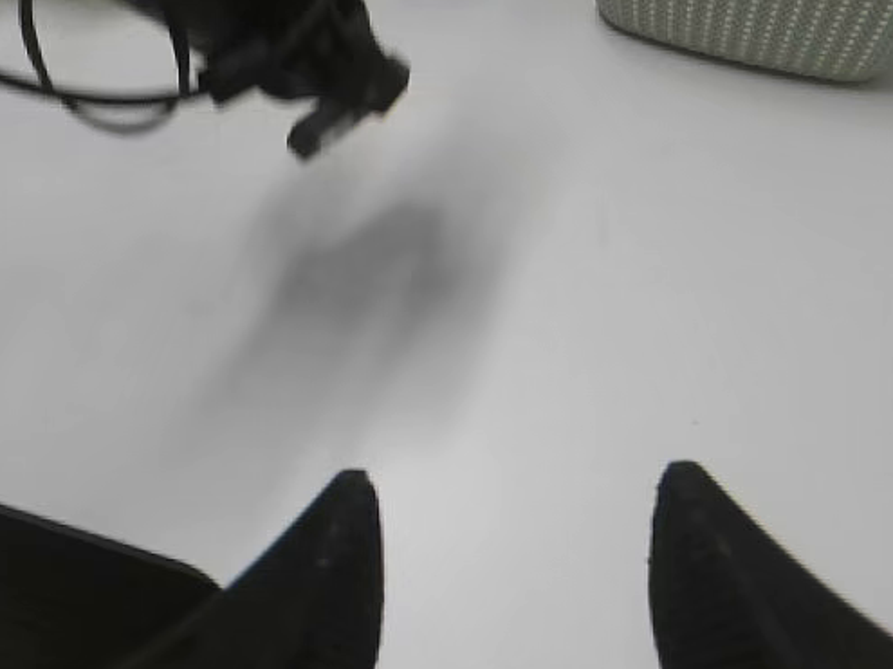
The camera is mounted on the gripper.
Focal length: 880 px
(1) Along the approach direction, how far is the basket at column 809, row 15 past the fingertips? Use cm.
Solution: Approx. 35 cm
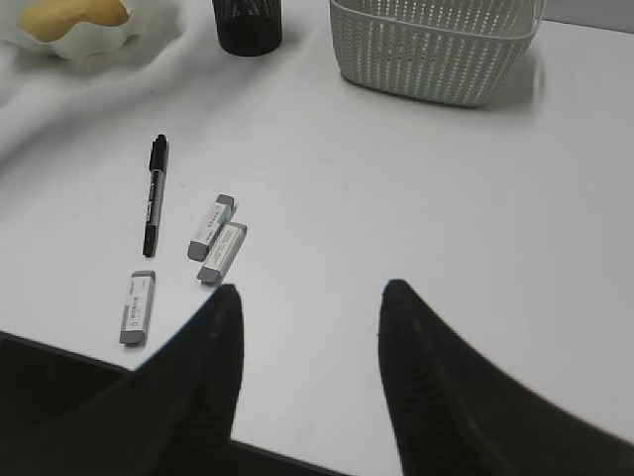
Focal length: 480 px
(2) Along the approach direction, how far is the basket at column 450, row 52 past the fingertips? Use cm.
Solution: Approx. 36 cm
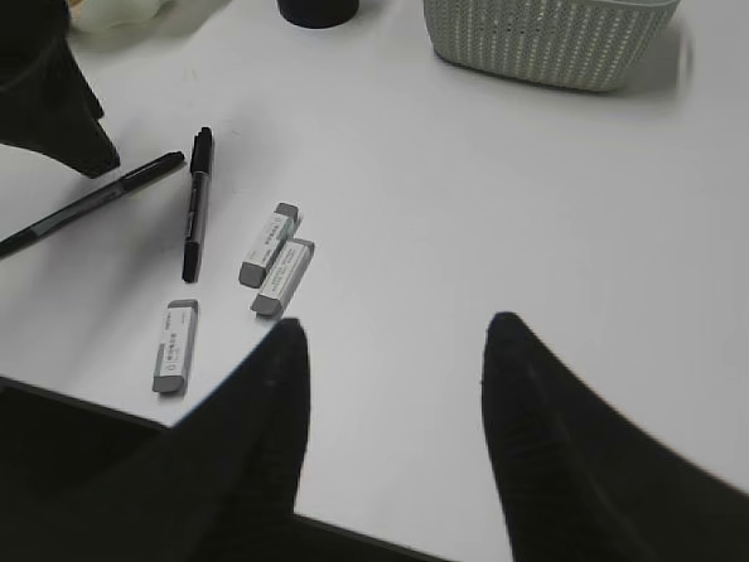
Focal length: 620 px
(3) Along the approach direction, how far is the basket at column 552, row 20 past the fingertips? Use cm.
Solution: Approx. 36 cm
